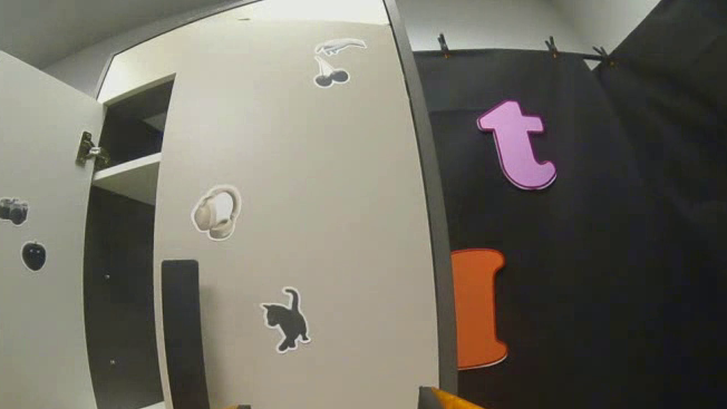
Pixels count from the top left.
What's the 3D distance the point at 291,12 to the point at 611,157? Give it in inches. 34.8
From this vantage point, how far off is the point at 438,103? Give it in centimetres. 97.7
